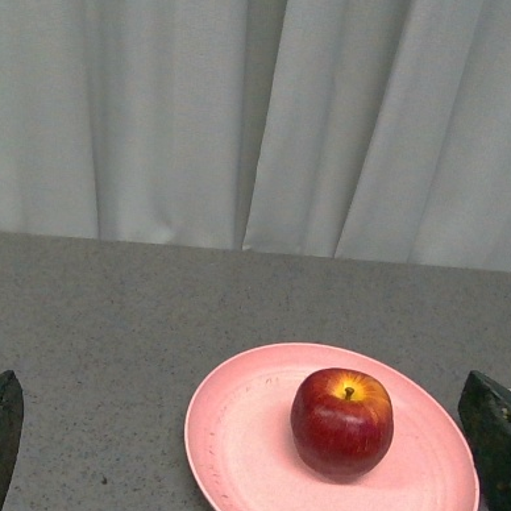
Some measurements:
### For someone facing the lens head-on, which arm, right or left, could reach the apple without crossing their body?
left

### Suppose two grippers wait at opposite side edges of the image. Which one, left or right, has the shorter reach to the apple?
right

